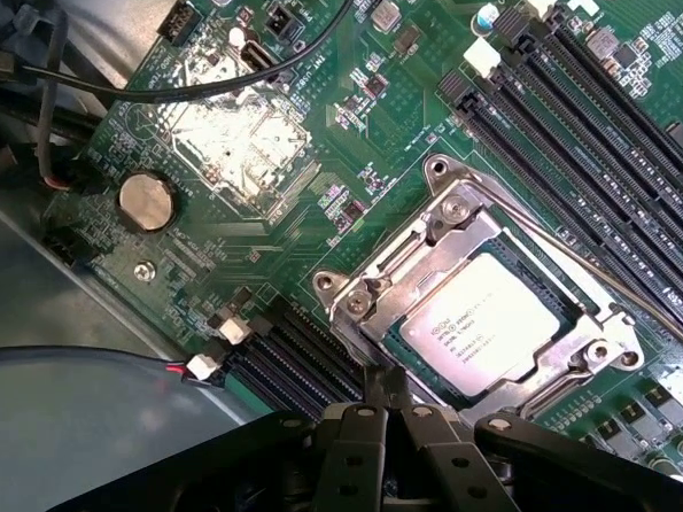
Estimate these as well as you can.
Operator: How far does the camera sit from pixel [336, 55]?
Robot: 14.3 centimetres from the camera.
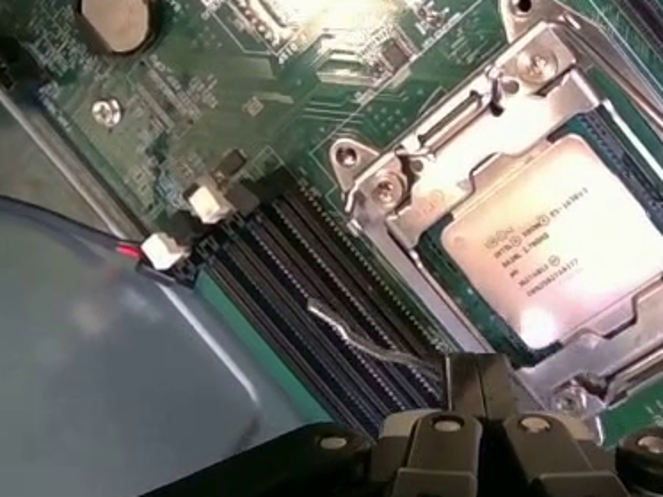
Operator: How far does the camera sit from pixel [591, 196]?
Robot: 14.9 centimetres from the camera.
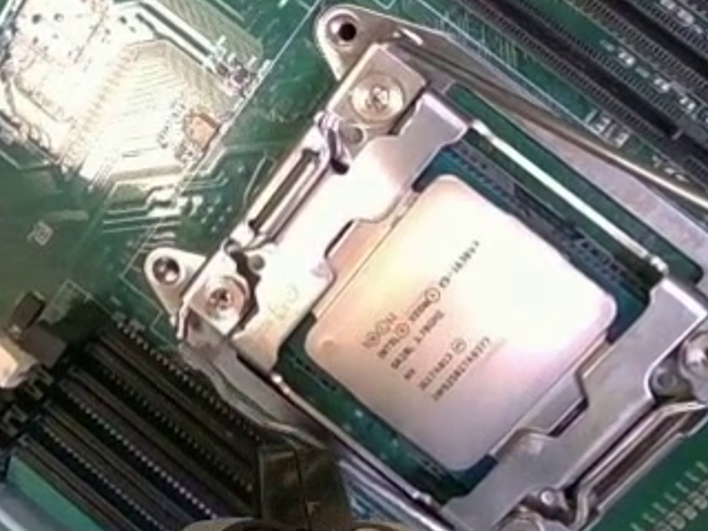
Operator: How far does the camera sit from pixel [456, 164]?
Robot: 15.2 centimetres from the camera.
